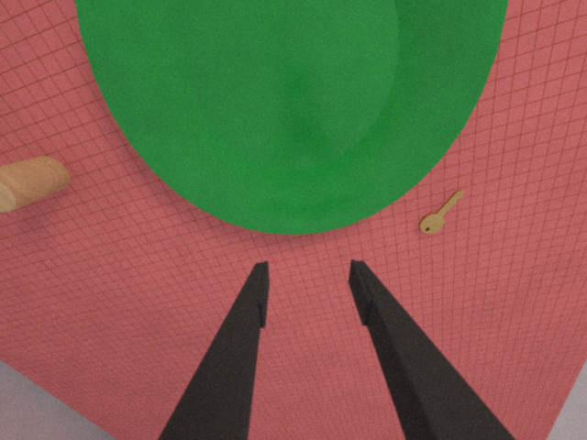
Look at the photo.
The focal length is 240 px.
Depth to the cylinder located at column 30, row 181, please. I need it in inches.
Roughly 6.8 in.
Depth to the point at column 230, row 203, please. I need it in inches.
Roughly 7.7 in.
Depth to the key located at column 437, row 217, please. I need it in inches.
Roughly 8.5 in.
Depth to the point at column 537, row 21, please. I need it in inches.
Roughly 5.9 in.
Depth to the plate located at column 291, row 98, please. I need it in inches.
Roughly 6.7 in.
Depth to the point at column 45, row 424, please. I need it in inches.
Roughly 14.9 in.
